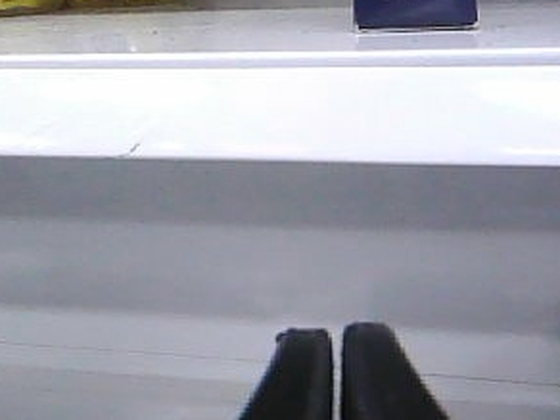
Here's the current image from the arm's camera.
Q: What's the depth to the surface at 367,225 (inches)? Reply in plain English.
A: From the lens, the surface at 367,225 is about 26.1 in away.
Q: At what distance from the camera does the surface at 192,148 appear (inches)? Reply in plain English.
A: The surface at 192,148 appears at a camera distance of 11.4 in.
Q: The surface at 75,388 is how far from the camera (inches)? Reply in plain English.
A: The depth of the surface at 75,388 is 29.5 in.
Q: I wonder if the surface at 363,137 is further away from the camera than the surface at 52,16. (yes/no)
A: no
